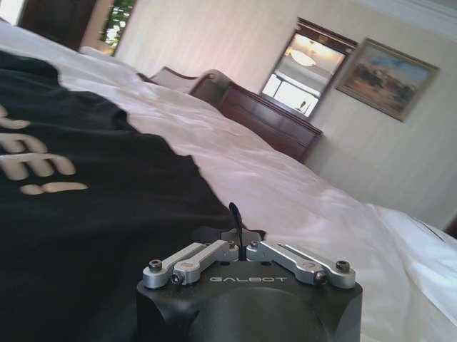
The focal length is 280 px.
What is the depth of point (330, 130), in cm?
319.7
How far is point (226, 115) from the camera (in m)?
3.131
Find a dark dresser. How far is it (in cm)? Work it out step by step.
Location: (288, 133)
Endpoints: (223, 99), (311, 146)
Span in the image = sqrt((311 - 223)^2 + (146 - 99)^2) = 100 px
Actual span ≈ 110.0 cm
Distance = focal length * actual span / span in the image = 280 * 110.0 / 100 = 308.0 cm
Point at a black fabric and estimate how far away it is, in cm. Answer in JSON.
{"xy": [76, 247], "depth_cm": 19.4}
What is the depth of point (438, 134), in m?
2.827
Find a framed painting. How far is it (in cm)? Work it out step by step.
Location: (386, 78)
Endpoints: (353, 61), (420, 94)
Span in the image = sqrt((420 - 353)^2 + (94 - 61)^2) = 75 px
Actual span ≈ 76.4 cm
Distance = focal length * actual span / span in the image = 280 * 76.4 / 75 = 285.2 cm
